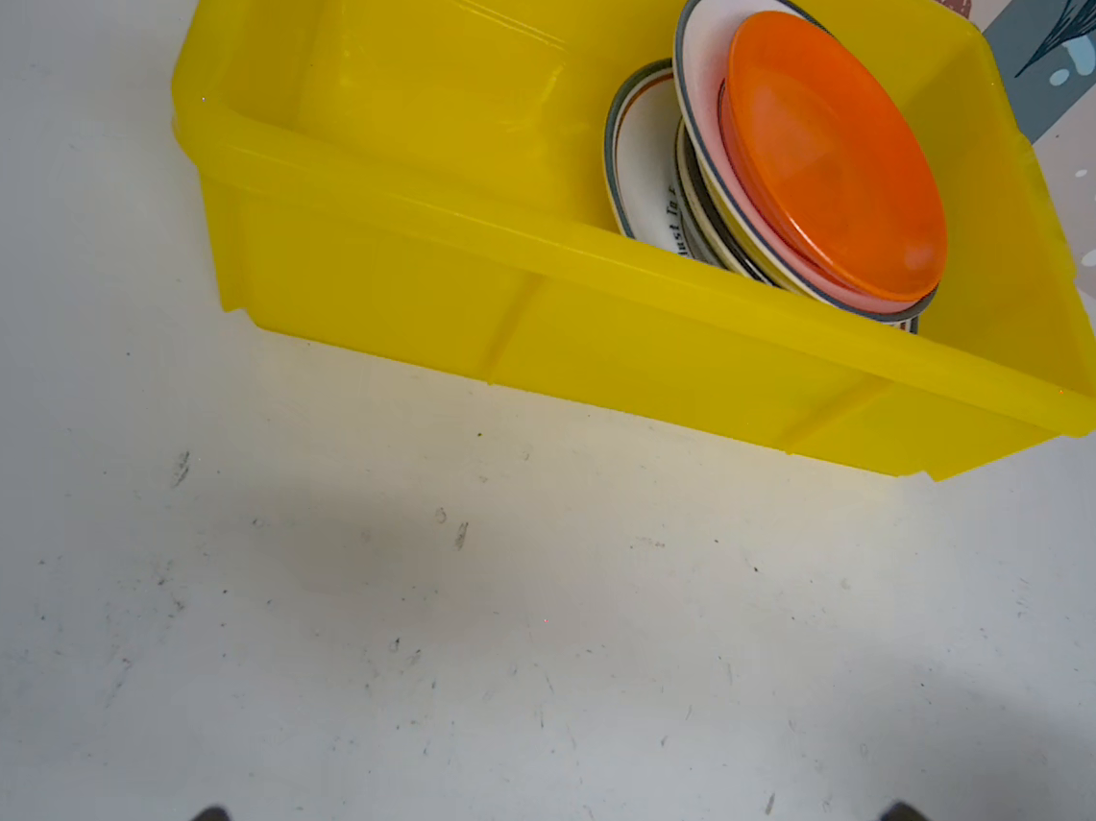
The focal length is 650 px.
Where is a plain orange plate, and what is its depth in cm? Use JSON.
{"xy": [828, 159], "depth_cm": 33.0}
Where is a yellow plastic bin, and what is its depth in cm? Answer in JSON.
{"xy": [412, 47], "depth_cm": 32.9}
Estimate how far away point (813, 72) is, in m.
0.33
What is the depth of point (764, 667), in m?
0.28
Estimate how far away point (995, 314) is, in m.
0.32
